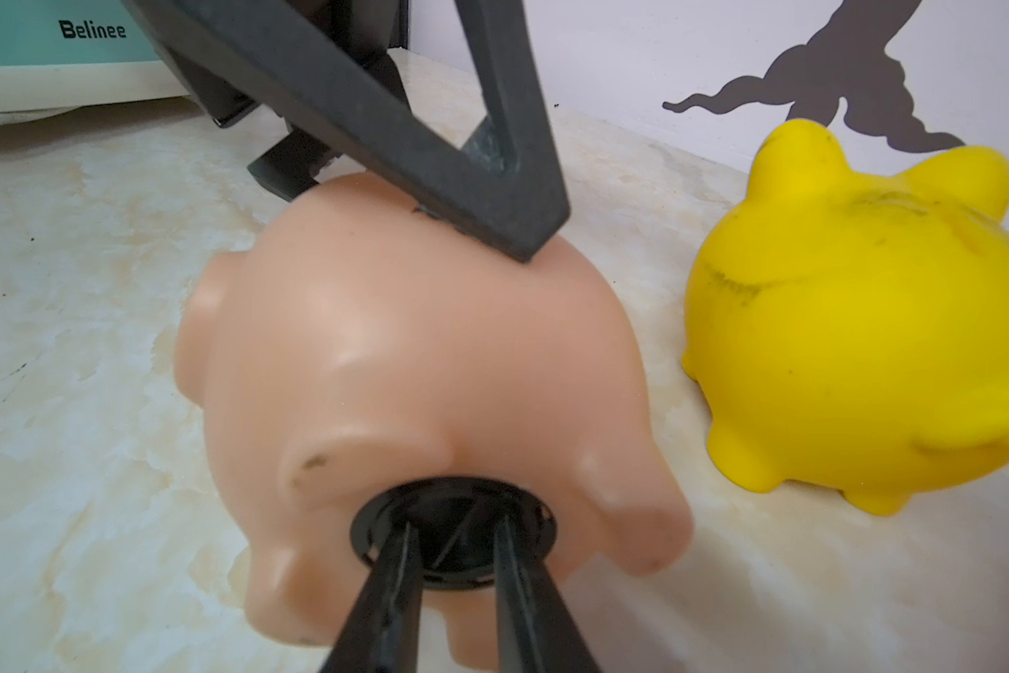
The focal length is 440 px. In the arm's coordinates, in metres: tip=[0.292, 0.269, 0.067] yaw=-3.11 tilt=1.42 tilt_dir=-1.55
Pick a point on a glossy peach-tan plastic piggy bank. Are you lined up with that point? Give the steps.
Glossy peach-tan plastic piggy bank: at (410, 358)
Spot straight below the gripper: (459, 551)
Offset right in the picture ≈ -0.013 m
Offset up in the picture ≈ 0.008 m
Picture right, in the arm's axes = (cos(yaw), sin(yaw)) = (cos(-3.11), sin(-3.11)) = (-1.000, -0.032)
Picture up, in the arm's axes = (-sin(yaw), cos(yaw)) = (0.032, -1.000)
Move = offset right * picture right + offset up * picture up = -0.013 * (-1.000, -0.032) + 0.008 * (0.032, -1.000) = (0.013, -0.008) m
New position = tip + move = (0.292, 0.269) + (0.013, -0.008) = (0.305, 0.261) m
Distance to move = sqrt(0.013^2 + (-0.008)^2) = 0.015 m
Lined up (within 0.02 m)? 0.015 < 0.02, so yes
